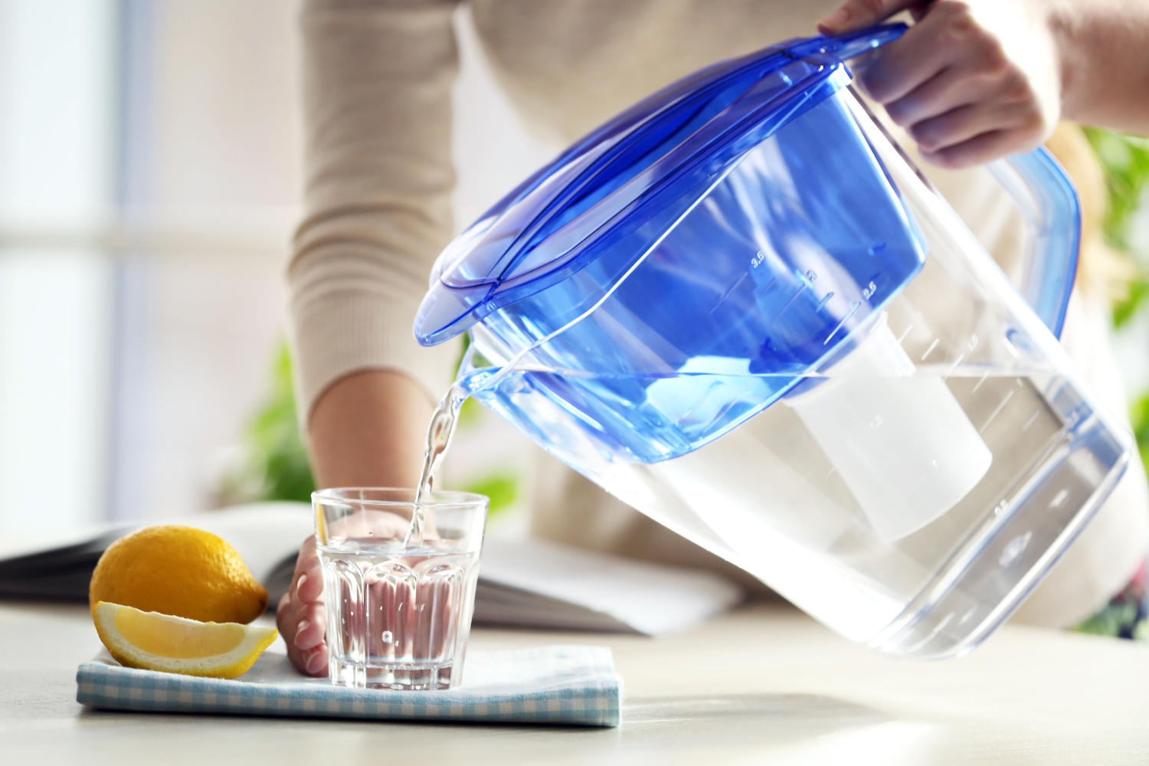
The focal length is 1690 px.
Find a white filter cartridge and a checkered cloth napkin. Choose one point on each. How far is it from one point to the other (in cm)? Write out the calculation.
White filter cartridge: pixel (894, 435), depth ≈ 70.8 cm
Checkered cloth napkin: pixel (301, 696), depth ≈ 68.4 cm
Gap in the image plane ≈ 26.6 cm
Depth gap = 70.8 − 68.4 = 2.4 cm
Distance = √(gap in the image plane² + depth gap²) = √(26.6² + 2.4²) = 26.7 cm
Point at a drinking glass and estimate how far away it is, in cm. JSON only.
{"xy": [399, 584], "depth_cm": 72.9}
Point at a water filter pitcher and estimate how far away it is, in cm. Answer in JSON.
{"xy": [794, 347], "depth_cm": 69.1}
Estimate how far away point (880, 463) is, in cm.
70.7
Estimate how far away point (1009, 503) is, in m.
0.725
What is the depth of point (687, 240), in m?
0.676
